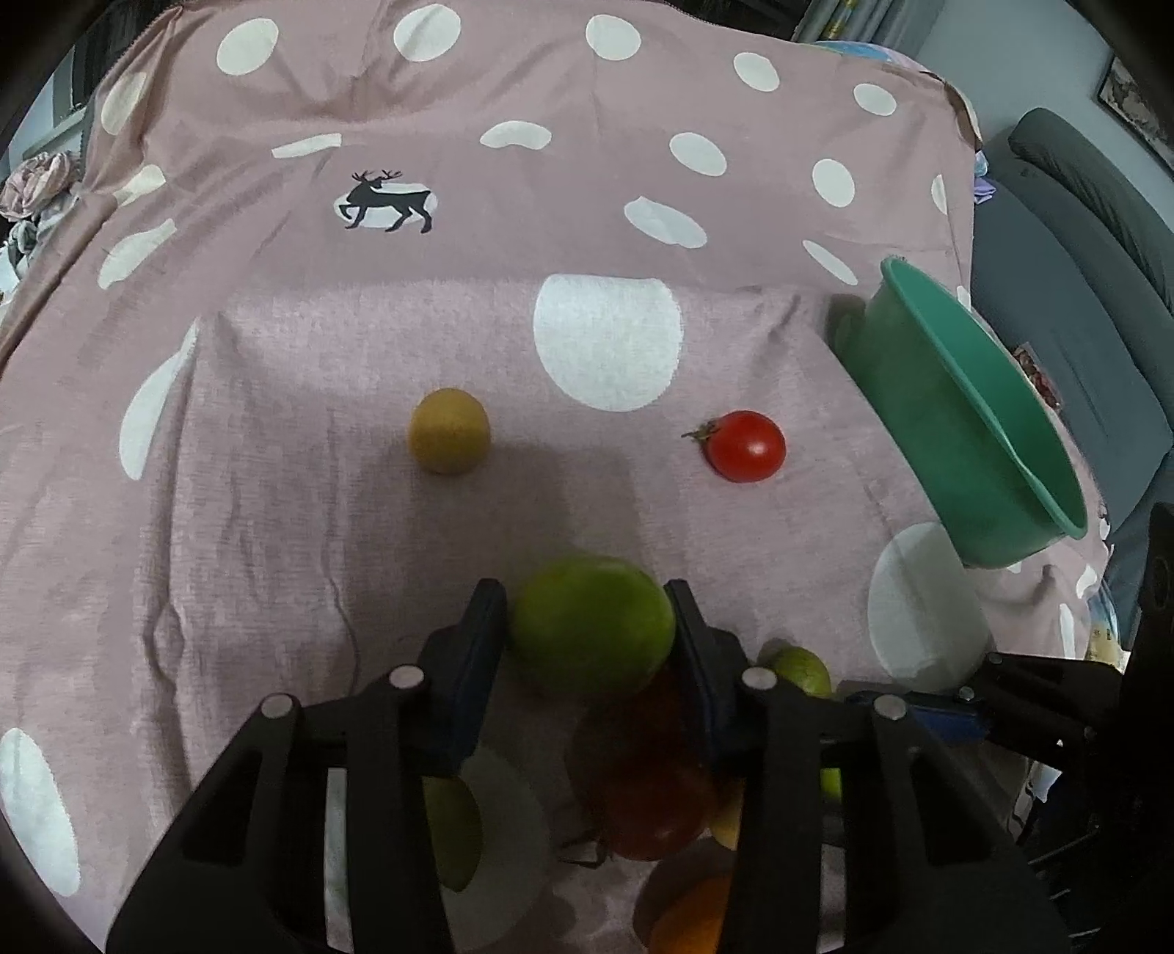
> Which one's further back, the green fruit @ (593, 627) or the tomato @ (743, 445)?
tomato
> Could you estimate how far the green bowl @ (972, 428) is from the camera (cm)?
13.4
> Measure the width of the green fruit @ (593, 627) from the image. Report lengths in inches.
1.5
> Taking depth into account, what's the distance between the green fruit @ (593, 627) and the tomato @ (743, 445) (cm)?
10.4
